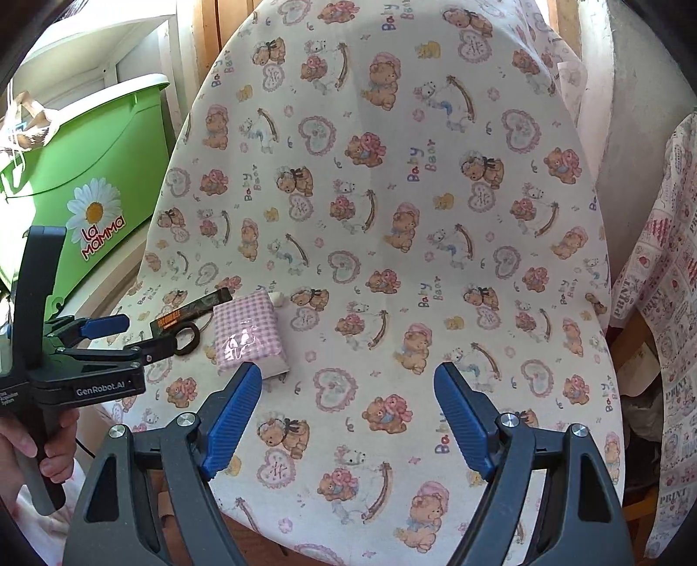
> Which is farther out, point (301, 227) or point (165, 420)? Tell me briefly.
Measured from the camera, the farther of point (301, 227) and point (165, 420) is point (301, 227).
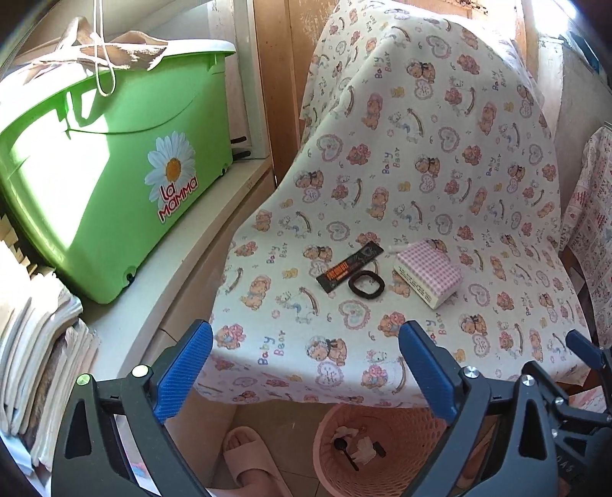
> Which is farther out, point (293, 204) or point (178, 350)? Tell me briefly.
Measured from the camera, the farther of point (293, 204) and point (178, 350) is point (293, 204).
